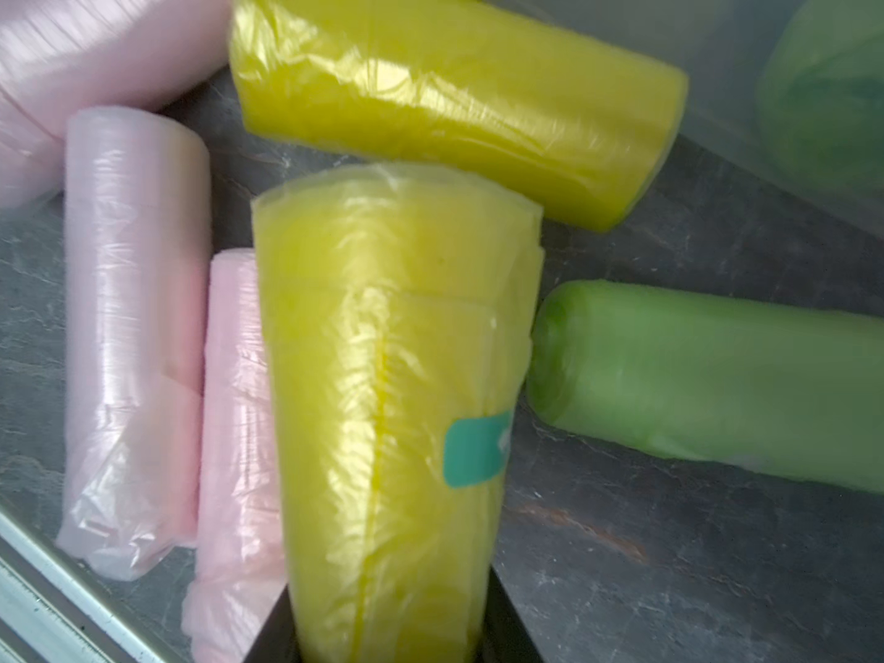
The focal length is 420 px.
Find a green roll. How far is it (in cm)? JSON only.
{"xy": [849, 400], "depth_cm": 12.1}
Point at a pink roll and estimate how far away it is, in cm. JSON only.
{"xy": [136, 189], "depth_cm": 13.0}
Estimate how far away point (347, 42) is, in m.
0.118
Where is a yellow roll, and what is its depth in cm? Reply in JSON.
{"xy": [457, 83], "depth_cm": 11.8}
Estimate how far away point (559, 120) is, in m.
0.116
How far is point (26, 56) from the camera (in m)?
0.130
